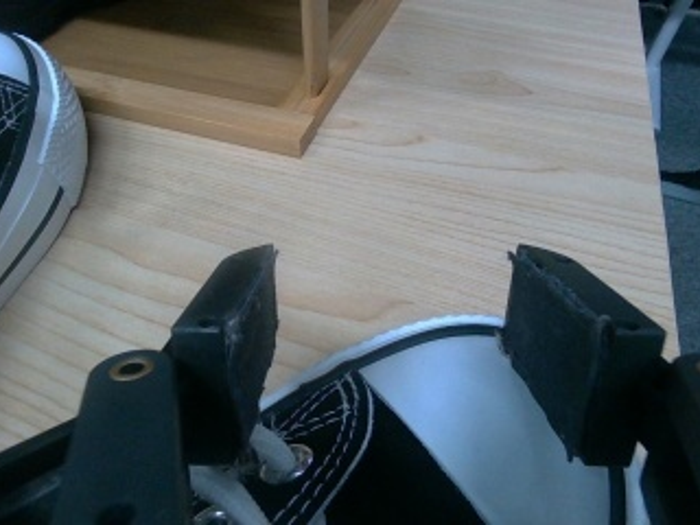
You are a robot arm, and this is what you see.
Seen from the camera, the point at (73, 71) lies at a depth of 0.246 m.
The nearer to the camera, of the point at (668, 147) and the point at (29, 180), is the point at (29, 180).
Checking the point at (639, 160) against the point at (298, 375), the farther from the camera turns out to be the point at (639, 160).
